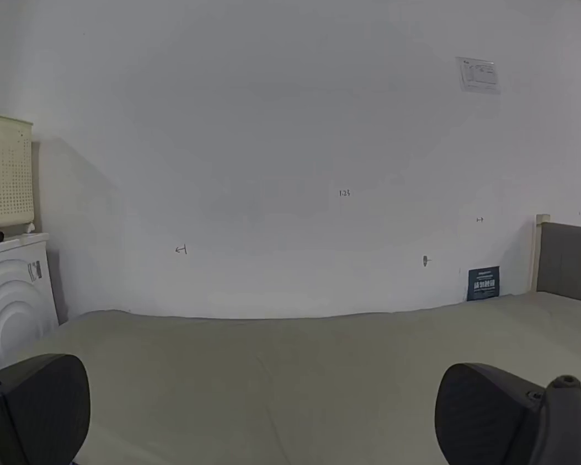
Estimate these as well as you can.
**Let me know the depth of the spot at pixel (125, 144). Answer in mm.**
About 1132 millimeters.

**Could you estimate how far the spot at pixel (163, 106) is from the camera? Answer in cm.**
Around 111.7 centimeters.

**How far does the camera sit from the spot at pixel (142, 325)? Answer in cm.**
Close to 105.4 centimeters.

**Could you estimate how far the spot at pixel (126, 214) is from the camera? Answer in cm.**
It's roughly 116.6 centimeters from the lens.

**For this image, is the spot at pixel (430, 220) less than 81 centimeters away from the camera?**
nope

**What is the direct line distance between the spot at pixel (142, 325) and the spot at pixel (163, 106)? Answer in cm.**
86.5 centimeters

